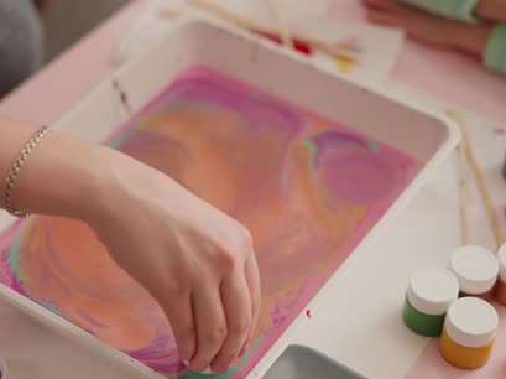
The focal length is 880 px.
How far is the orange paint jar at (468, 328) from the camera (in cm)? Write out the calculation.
Edge pixels: (468, 296), (468, 369)
Physical size ≈ 6.8 cm
Apparent size = 369 - 296 = 73 px
Distance from the camera = focal length * physical size / apparent size = 880 * 6.8 / 73 = 82.0 cm
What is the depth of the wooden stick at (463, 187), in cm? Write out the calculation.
Edge pixels: (461, 142), (466, 244)
Physical size ≈ 11.7 cm
Apparent size = sqrt((466 - 461)^2 + (244 - 142)^2) = 102 px
Distance from the camera = focal length * physical size / apparent size = 880 * 11.7 / 102 = 100.9 cm
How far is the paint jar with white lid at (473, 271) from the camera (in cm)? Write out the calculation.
Edge pixels: (474, 244), (474, 296)
Physical size ≈ 5.1 cm
Apparent size = 296 - 244 = 52 px
Distance from the camera = focal length * physical size / apparent size = 880 * 5.1 / 52 = 86.3 cm
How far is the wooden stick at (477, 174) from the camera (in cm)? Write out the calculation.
Edge pixels: (448, 109), (466, 242)
Physical size ≈ 15.5 cm
Apparent size = sqrt((466 - 448)^2 + (242 - 109)^2) = 134 px
Distance from the camera = focal length * physical size / apparent size = 880 * 15.5 / 134 = 101.8 cm
